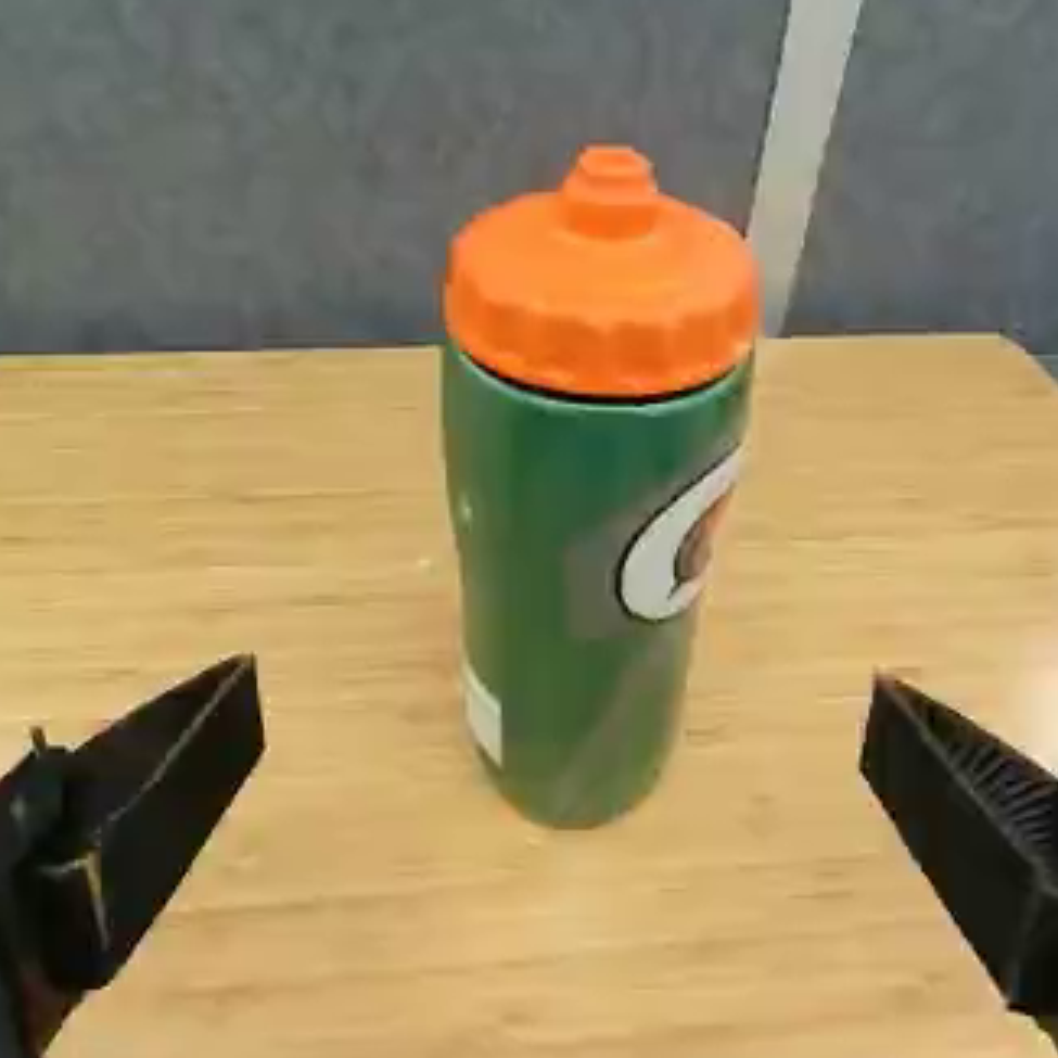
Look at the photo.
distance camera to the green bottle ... 0.178 m
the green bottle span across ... 0.071 m
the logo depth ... 0.192 m
